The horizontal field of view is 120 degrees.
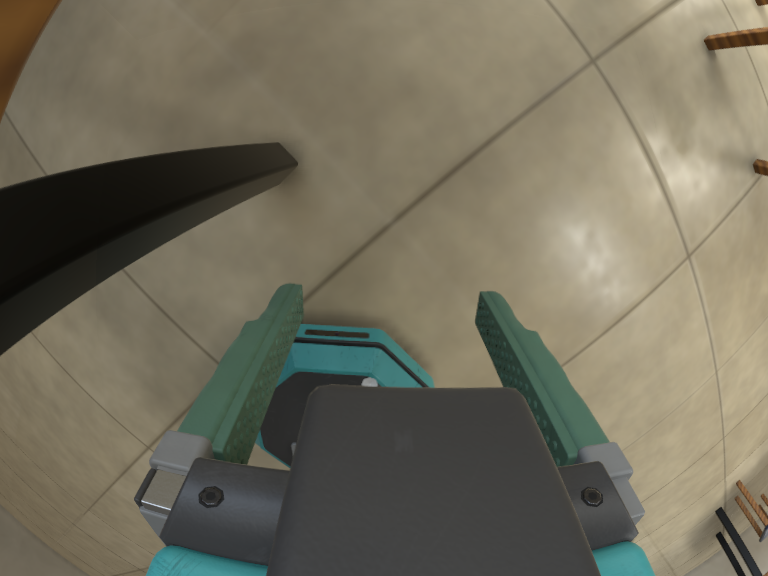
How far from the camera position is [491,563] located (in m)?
0.025

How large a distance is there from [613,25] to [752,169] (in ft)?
2.149

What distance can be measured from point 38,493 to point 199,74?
289.0cm

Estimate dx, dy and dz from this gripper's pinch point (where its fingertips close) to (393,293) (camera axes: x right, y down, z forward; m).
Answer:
(0.018, 0.005, 0.664)

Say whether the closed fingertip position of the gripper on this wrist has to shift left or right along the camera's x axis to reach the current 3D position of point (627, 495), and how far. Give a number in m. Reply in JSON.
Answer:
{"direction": "right", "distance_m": 0.052}

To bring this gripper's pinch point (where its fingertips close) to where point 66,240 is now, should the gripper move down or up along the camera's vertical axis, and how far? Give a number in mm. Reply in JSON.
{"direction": "up", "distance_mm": 35}

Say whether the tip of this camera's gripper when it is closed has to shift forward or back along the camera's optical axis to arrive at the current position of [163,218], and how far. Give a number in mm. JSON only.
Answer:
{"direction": "forward", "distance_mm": 91}

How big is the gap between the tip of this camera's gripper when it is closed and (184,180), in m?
0.261

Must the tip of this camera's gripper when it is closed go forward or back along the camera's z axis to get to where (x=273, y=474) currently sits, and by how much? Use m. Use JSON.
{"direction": "back", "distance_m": 0.111}

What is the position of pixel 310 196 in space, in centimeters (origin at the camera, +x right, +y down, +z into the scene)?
(-15.5, -19.3, 74.6)

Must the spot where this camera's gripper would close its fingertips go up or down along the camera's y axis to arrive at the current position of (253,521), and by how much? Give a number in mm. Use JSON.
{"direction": "down", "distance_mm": 30}

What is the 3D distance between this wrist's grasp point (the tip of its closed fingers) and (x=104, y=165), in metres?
0.246

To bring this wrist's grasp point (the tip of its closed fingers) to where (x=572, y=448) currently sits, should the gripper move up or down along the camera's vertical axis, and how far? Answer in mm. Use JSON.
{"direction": "down", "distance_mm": 32}

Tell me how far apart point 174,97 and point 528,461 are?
89.8cm

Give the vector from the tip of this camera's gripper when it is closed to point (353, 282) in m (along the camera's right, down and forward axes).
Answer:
(-0.072, -0.020, 0.654)

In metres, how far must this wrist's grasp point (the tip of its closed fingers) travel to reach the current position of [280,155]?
0.566

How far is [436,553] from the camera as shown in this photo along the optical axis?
26 millimetres

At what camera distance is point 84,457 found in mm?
1164

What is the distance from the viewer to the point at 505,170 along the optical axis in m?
0.721

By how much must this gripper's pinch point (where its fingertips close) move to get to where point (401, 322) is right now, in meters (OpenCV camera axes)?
(0.038, 0.074, 0.694)
